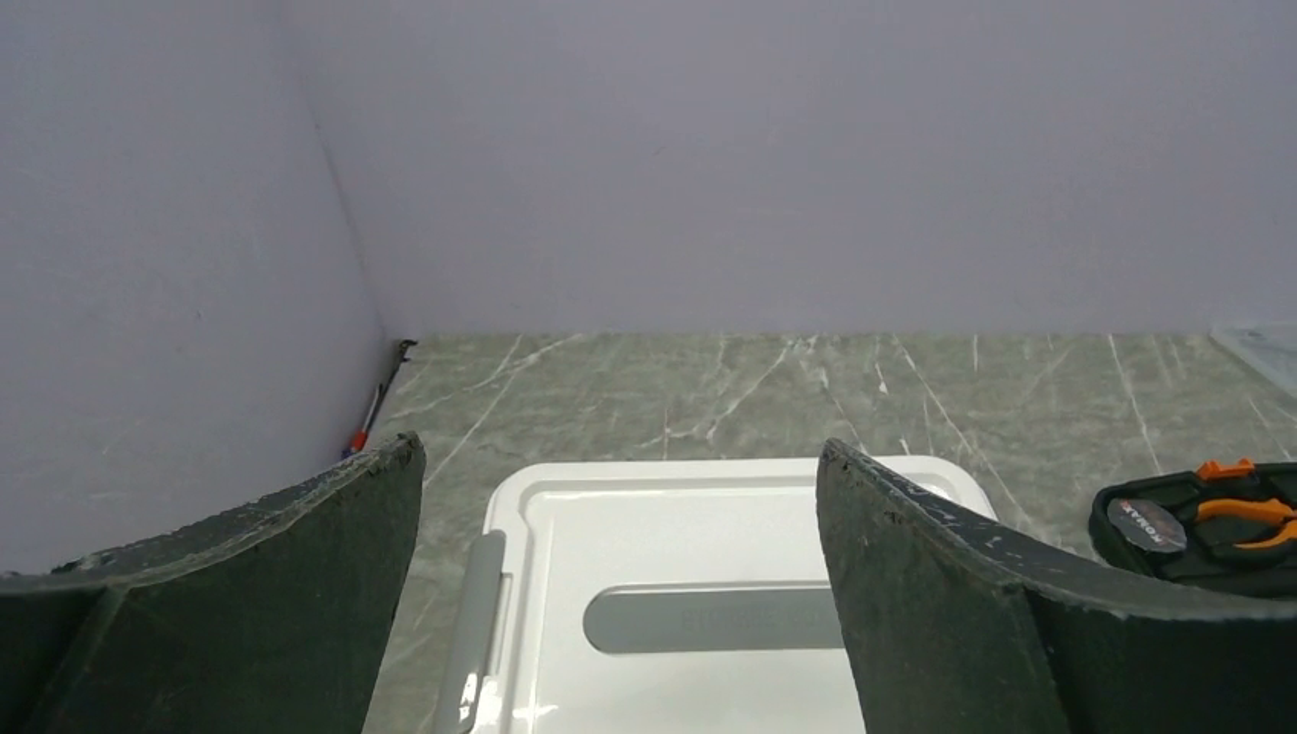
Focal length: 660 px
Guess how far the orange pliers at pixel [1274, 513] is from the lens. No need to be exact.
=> 52 cm
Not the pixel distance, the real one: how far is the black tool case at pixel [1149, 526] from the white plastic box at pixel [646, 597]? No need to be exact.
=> 43 cm
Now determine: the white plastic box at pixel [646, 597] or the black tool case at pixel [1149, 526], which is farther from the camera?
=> The black tool case
